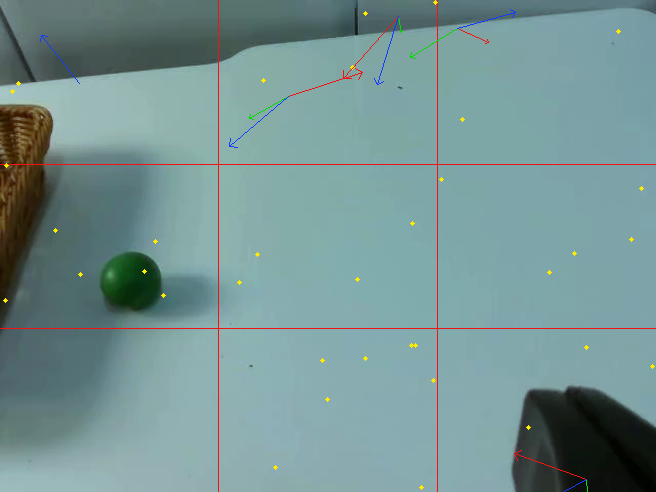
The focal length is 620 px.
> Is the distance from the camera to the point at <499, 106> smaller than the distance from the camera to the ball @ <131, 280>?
No
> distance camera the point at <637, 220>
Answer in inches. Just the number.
20.2
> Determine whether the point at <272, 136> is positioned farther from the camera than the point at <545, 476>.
Yes
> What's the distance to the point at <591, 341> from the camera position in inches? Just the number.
17.3
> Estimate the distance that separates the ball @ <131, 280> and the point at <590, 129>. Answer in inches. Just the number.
17.3
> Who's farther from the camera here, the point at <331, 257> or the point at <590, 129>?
point at <590, 129>
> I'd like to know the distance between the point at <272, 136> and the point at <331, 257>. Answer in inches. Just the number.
6.9
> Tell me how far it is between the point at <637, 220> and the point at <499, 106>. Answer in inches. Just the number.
7.4
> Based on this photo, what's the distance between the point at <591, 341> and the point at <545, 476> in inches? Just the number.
14.5
